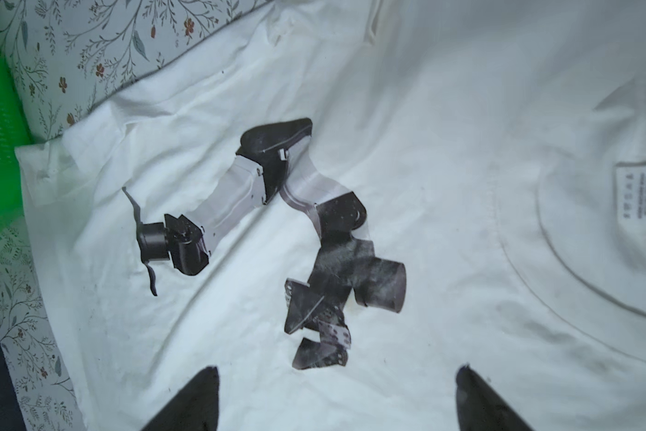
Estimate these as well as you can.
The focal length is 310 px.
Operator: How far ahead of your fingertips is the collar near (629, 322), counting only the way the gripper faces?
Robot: About 6.6 cm.
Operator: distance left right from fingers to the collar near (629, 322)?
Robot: Approximately 16.7 cm to the right.
